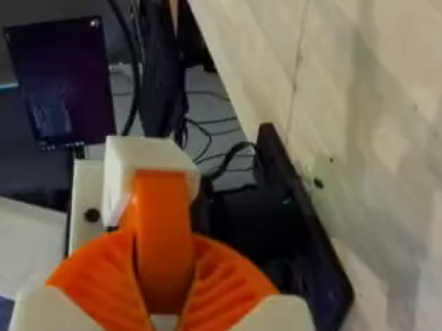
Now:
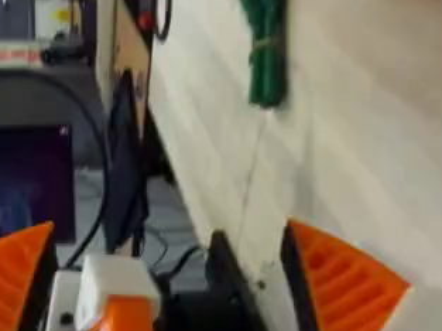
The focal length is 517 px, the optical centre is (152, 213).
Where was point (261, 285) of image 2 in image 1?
[318, 182]
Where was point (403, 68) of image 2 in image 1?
out of view
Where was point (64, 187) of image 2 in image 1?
[100, 84]
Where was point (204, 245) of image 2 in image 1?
[250, 141]
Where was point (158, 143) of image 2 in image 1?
[195, 27]
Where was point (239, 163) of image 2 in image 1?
[288, 41]
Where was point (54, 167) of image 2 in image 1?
[86, 63]
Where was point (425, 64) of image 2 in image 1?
out of view
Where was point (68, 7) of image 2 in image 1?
out of view
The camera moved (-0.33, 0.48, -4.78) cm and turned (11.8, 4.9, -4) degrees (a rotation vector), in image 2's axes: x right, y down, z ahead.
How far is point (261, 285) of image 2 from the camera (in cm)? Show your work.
In image 1: (318, 182)
Lens distortion: small
Corrected for the turn = (318, 182) rotated by (-11.8, -4.9, 4) degrees = (270, 299)
Shift in y = 299 - 285 = 14 px
Pixels from centre = 299 - 213 = 86 px
Depth = (focal length * move down - pixels from centre * move ahead) / shift = (517 * 0.48 - 86 * (-4.78)) / 14 = (248.16 - (-411.08)) / 14 = 659.24 / 14 = 47.1 cm
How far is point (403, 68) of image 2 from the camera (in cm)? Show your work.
In image 1: out of view, so can't triangulate
Depth by eye: about 27.1 cm
